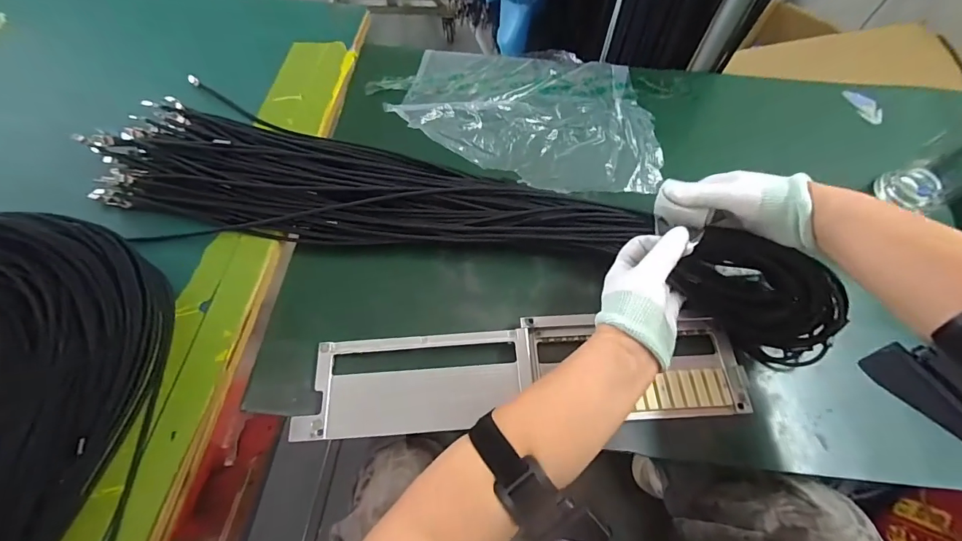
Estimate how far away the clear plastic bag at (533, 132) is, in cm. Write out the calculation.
Endpoints: (365, 94), (654, 117)
Physical size ≈ 36.9 cm
Size in the image = √((654 − 365)² + (117 − 94)²) = 290 px
Focal length ≈ 410 px
Depth = focal length × physical size / size in the image = 410 × 36.9 / 290 = 52.2 cm
